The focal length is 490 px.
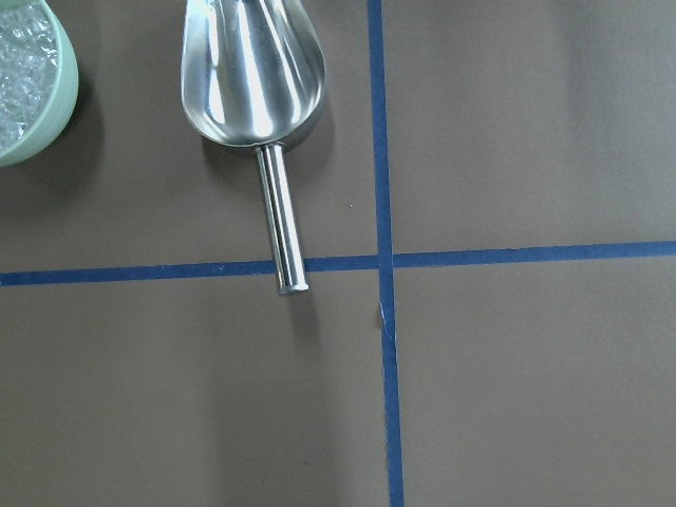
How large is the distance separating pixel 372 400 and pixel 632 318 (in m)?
0.185

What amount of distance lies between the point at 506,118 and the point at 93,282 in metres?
0.320

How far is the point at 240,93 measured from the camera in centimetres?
33.0

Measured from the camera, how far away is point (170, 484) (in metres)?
0.347

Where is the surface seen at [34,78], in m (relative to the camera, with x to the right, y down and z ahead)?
(-0.207, -0.118, 0.330)

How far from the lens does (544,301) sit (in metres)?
0.335

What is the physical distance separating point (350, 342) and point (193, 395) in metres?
0.118

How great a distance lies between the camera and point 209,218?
355mm

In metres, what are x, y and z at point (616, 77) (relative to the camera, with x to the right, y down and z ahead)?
(0.193, -0.121, 0.339)

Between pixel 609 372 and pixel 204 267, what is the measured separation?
0.952ft

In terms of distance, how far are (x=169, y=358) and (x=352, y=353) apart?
0.432 feet

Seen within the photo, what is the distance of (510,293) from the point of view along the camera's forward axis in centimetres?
33.7

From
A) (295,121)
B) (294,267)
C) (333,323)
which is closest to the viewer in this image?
(294,267)

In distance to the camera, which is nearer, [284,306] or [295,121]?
[295,121]

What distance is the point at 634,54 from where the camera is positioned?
13.35 inches

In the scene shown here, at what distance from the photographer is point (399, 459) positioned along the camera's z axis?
0.337 metres

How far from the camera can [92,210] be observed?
0.361 meters

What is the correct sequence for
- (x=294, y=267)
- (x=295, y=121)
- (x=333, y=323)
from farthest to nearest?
1. (x=333, y=323)
2. (x=295, y=121)
3. (x=294, y=267)

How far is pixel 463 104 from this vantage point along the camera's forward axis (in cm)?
34.6

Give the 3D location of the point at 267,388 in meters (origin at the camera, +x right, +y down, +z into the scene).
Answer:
(-0.051, 0.096, 0.346)

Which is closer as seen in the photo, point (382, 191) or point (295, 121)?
point (295, 121)

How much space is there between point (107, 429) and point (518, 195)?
337mm
